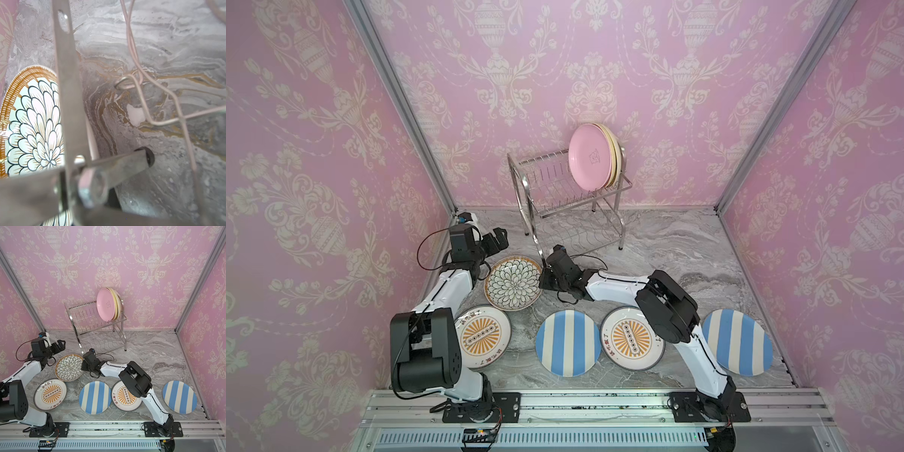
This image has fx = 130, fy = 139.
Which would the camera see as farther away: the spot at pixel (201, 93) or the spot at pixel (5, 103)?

spot at pixel (5, 103)

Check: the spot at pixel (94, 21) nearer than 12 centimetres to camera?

no

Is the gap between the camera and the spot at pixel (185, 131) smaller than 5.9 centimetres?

no

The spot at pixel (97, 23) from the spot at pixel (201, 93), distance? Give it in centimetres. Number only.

13.7

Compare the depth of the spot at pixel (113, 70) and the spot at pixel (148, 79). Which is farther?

spot at pixel (113, 70)

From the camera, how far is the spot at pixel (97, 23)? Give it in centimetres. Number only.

15.6

